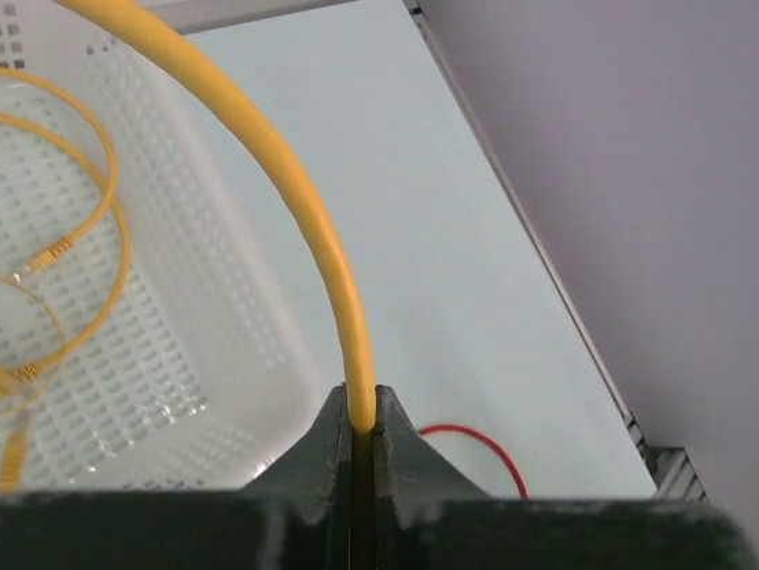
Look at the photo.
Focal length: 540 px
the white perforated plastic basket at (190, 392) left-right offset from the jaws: left: 13 cm
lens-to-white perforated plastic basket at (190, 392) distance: 40 cm
